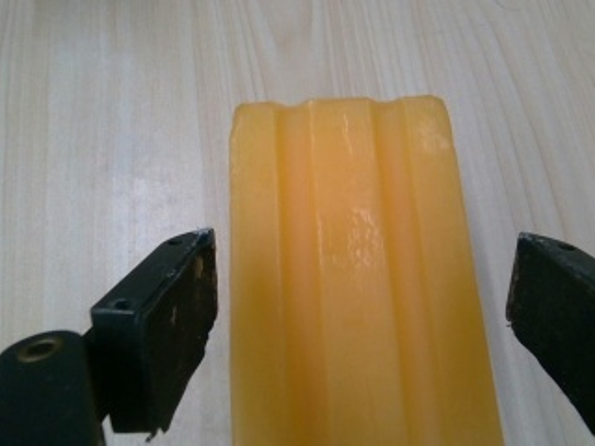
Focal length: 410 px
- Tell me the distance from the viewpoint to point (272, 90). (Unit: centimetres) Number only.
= 23.1
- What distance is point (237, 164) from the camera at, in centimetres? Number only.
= 12.5
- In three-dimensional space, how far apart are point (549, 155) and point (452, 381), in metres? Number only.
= 0.165
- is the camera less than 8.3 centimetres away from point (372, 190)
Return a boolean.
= False
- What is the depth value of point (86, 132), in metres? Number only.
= 0.229
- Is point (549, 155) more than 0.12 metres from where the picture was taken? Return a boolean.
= True
